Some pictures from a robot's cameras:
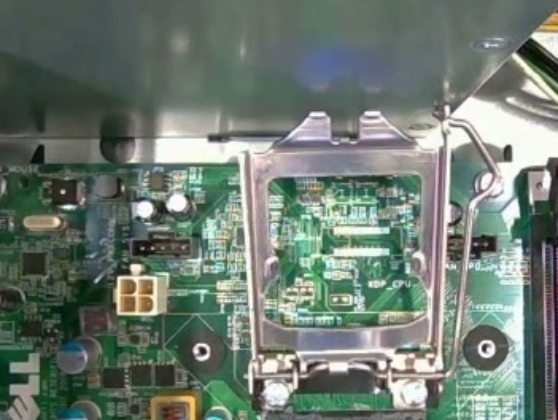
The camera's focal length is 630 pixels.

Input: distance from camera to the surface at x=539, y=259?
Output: 16.3 cm
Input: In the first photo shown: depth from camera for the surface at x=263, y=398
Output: 16.3 cm
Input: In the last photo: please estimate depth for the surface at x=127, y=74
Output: 12.1 cm
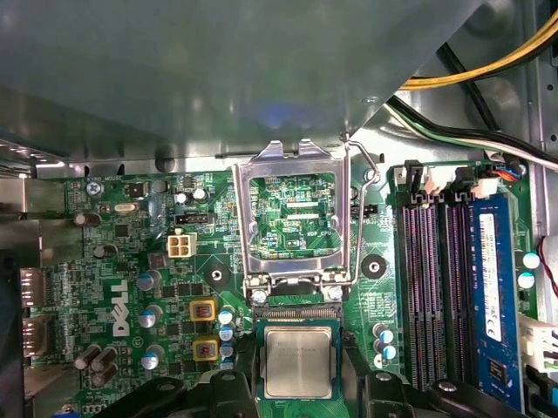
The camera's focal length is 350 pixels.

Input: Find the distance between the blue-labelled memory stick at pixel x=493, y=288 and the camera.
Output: 14.5 cm
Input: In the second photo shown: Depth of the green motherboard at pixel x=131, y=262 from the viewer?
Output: 16.4 cm
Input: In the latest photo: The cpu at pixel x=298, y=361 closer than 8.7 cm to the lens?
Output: no
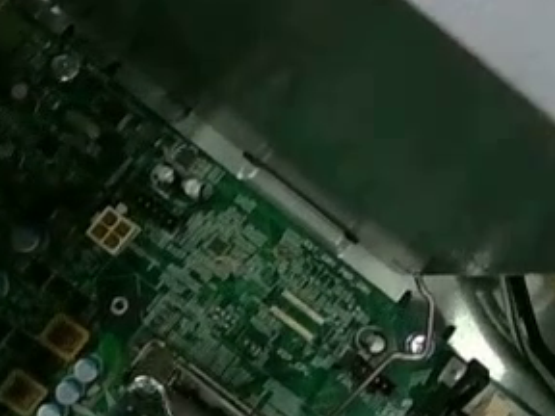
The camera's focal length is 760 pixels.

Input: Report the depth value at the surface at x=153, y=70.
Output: 22.1 cm
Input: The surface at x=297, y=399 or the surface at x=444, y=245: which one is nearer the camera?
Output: the surface at x=444, y=245
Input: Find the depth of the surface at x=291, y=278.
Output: 22.8 cm
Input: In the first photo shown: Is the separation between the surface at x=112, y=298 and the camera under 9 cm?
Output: no
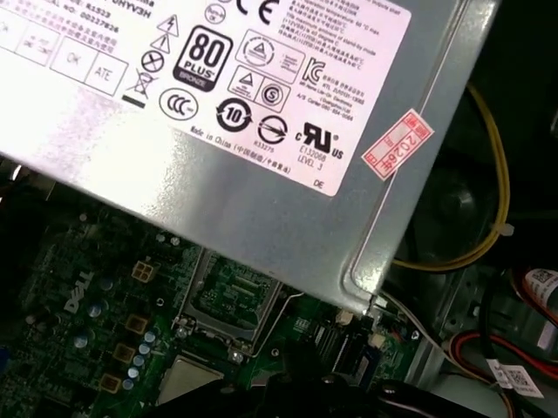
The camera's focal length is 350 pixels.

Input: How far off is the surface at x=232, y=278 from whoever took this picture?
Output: 20.8 cm
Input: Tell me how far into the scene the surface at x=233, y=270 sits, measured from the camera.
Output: 20.8 cm
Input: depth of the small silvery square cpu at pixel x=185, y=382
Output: 19.9 cm
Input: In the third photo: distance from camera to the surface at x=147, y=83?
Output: 23.2 cm
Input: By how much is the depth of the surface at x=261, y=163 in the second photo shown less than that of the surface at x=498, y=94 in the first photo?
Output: 3.8 cm
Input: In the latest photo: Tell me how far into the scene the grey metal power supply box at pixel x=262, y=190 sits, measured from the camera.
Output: 6.8 cm
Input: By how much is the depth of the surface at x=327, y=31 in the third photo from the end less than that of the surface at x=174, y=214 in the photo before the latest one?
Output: 16.2 cm
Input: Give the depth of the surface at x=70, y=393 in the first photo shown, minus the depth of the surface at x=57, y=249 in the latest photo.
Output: -3.7 cm
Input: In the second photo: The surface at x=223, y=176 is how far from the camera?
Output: 16.6 cm
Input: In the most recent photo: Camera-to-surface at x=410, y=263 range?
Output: 17.3 cm
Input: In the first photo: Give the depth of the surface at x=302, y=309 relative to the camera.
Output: 16.6 cm
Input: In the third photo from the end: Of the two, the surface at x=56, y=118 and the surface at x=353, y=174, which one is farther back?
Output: the surface at x=353, y=174
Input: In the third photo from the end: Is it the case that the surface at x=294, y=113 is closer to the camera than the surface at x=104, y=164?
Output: yes
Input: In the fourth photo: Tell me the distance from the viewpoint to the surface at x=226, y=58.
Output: 6.9 cm
